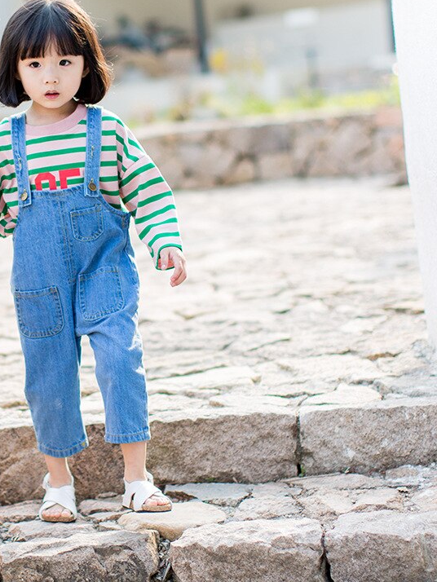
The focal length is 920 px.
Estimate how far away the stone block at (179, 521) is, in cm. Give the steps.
Edges: (126, 529), (222, 510)
True span ≈ 24.3 cm
Span in pixels = √((222 - 126)² + (529 - 510)²) = 98 px
Depth = focal length × true span / span in pixels = 920 × 24.3 / 98 = 228.1 cm
